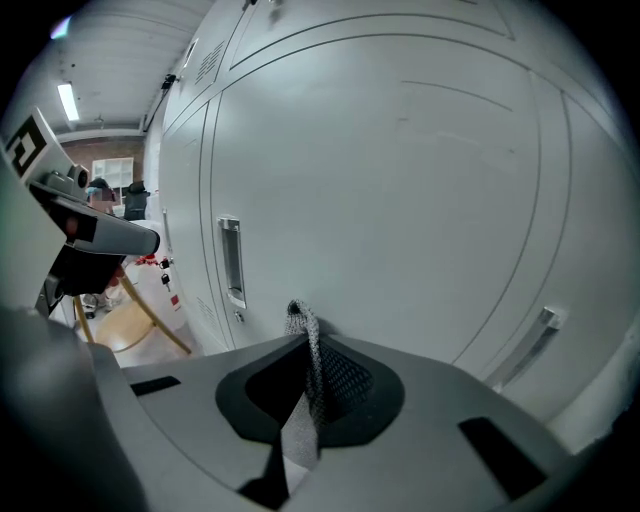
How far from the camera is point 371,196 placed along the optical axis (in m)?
0.076

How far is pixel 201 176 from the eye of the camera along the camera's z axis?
14.1cm

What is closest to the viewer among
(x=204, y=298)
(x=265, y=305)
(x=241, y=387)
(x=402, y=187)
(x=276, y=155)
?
(x=241, y=387)

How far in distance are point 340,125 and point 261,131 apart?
64 millimetres

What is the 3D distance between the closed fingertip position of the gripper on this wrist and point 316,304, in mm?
19

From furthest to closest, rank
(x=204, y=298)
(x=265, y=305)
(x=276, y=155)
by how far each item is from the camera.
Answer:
(x=204, y=298)
(x=265, y=305)
(x=276, y=155)

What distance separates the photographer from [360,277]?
0.305ft

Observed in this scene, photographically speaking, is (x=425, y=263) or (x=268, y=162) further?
(x=268, y=162)

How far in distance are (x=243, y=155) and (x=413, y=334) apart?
190 mm

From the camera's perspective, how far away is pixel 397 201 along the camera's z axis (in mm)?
71

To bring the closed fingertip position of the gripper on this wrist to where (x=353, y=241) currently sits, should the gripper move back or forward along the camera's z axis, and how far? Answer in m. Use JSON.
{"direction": "back", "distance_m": 0.018}

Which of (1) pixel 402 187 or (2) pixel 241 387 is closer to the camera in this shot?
(2) pixel 241 387

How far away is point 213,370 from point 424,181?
131 millimetres

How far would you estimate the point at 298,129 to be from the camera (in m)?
0.081

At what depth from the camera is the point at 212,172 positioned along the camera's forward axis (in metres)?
0.130

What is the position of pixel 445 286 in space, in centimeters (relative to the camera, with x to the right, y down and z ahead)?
(7.2, 1.6, 7.1)

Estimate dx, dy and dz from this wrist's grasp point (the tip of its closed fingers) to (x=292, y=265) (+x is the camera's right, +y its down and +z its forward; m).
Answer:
(-0.013, -0.047, 0.008)

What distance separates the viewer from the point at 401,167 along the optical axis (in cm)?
6.5

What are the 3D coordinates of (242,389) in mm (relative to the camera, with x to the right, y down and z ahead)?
(-28, 49, 42)

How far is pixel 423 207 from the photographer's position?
0.217ft

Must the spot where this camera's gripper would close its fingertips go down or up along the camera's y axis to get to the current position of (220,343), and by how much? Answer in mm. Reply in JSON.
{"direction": "down", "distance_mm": 132}

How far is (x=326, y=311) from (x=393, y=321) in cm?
4.9

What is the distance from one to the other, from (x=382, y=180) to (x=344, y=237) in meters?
0.039

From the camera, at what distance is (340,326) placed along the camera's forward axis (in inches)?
4.37

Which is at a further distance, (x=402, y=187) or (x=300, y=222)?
(x=300, y=222)

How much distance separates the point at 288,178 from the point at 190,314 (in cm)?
46.7

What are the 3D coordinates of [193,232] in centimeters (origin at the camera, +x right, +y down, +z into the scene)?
(-18.1, -3.6, 18.1)
